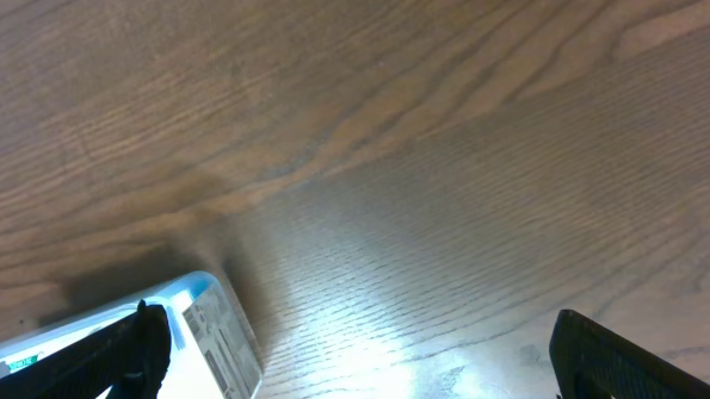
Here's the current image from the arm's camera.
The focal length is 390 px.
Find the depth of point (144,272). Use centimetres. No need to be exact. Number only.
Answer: 33
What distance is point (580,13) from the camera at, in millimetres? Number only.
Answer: 259
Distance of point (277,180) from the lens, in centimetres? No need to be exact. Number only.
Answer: 30
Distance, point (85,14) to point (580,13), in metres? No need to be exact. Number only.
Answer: 0.36
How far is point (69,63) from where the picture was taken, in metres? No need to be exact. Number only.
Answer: 0.30
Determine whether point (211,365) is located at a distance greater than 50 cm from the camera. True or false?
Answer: false
